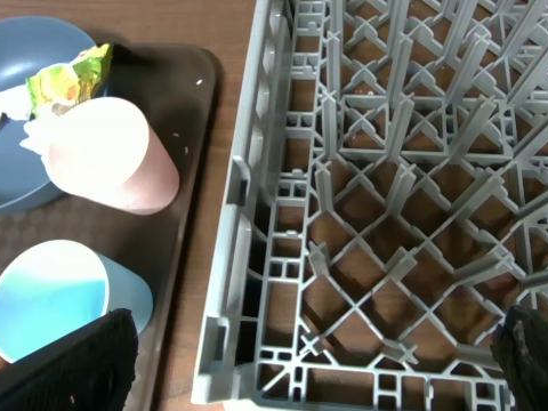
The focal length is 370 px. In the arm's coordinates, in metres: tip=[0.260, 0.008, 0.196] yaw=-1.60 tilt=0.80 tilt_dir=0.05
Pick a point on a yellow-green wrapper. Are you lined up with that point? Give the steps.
Yellow-green wrapper: pixel (65, 85)
Where the gripper would land if lowered vertically: (333, 343)
Offset right in the image ≈ -0.245 m
Offset up in the image ≈ 0.221 m
Image right, in the arm's axes = (cos(yaw), sin(yaw)) = (cos(-1.60), sin(-1.60)) = (-0.029, -1.000)
Image up, in the arm's axes = (-sin(yaw), cos(yaw)) = (1.000, -0.029)
Move = offset right × image right + offset up × image up = -0.245 × (-0.029, -1.000) + 0.221 × (1.000, -0.029) = (0.228, 0.239) m
Target = tip + move = (0.260, 0.008) + (0.228, 0.239) = (0.488, 0.247) m
Length of the move = √(0.228² + 0.239²) = 0.330 m
Lined up (within 0.02 m)? 0.330 ≥ 0.02, so no
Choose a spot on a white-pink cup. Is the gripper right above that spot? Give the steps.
White-pink cup: pixel (107, 163)
Where the gripper would land if lowered vertically: (333, 343)
Offset right in the image ≈ -0.167 m
Offset up in the image ≈ 0.124 m
Image right, in the arm's axes = (cos(yaw), sin(yaw)) = (cos(-1.60), sin(-1.60)) = (-0.029, -1.000)
Image up, in the arm's axes = (-sin(yaw), cos(yaw)) = (1.000, -0.029)
Move = offset right × image right + offset up × image up = -0.167 × (-0.029, -1.000) + 0.124 × (1.000, -0.029) = (0.129, 0.163) m
Target = tip + move = (0.260, 0.008) + (0.129, 0.163) = (0.389, 0.171) m
Length of the move = √(0.129² + 0.163²) = 0.208 m
Lined up (within 0.02 m)? 0.208 ≥ 0.02, so no
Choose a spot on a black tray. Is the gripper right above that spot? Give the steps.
Black tray: pixel (163, 74)
Where the gripper would land if lowered vertically: (333, 343)
Offset right in the image ≈ -0.172 m
Offset up in the image ≈ 0.256 m
Image right, in the arm's axes = (cos(yaw), sin(yaw)) = (cos(-1.60), sin(-1.60)) = (-0.029, -1.000)
Image up, in the arm's axes = (-sin(yaw), cos(yaw)) = (1.000, -0.029)
Move = offset right × image right + offset up × image up = -0.172 × (-0.029, -1.000) + 0.256 × (1.000, -0.029) = (0.261, 0.165) m
Target = tip + move = (0.260, 0.008) + (0.261, 0.165) = (0.521, 0.173) m
Length of the move = √(0.261² + 0.165²) = 0.309 m
Lined up (within 0.02 m)? 0.309 ≥ 0.02, so no
